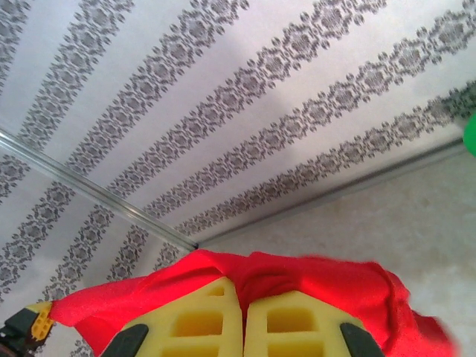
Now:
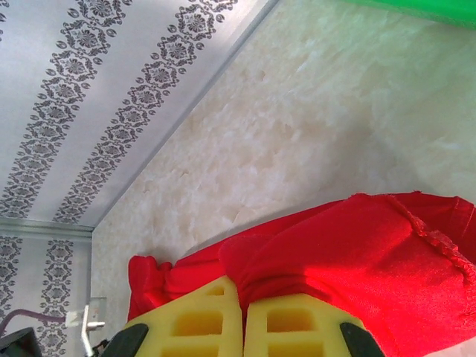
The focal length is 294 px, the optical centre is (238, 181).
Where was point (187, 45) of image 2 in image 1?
[361, 152]
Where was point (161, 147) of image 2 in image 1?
[297, 212]
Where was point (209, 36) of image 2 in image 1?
[382, 151]
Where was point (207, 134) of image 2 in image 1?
[354, 224]
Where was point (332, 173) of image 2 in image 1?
out of view
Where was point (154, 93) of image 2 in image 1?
[315, 173]
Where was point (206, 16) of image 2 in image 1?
[389, 139]
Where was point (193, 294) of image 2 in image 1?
on the gripper
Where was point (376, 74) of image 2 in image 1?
out of view
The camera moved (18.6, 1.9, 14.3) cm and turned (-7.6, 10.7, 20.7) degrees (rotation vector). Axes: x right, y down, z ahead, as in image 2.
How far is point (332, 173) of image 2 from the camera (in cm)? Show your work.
Same point in image 1: out of view, so can't triangulate
Depth by eye ~ 31.5 cm
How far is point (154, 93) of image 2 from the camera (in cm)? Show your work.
Same point in image 1: (315, 173)
Lens distortion: small
Without the rotation = (315, 173) rotated by (7.6, -10.7, -20.7) degrees = (246, 118)
Disparity in x = 246 - 154 = 92 px
Pixels from centre = 246 - 238 = 8 px
Depth = (focal length * move right - pixels from centre * move ahead) / disparity = (294 * 18.6 - 8 * 14.3) / 92 = (5468.4 - 114.4) / 92 = 5354 / 92 = 58.2 cm
